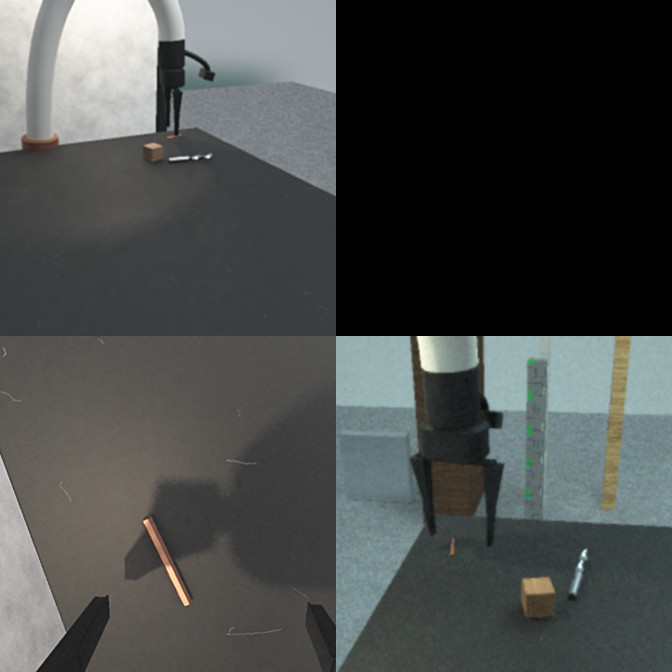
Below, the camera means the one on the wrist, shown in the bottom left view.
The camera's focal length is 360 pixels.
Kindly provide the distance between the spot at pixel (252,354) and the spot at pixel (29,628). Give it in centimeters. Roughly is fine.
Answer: 61 centimeters.
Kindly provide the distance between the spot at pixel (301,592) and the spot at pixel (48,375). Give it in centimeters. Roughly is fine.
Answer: 14 centimeters.
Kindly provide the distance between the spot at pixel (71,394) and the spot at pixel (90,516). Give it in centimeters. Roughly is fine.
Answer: 5 centimeters.
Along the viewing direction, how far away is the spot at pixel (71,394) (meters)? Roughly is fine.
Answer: 0.15 meters.
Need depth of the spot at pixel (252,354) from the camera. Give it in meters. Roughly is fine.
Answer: 0.14 meters.
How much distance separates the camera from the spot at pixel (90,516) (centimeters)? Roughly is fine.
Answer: 17 centimeters.
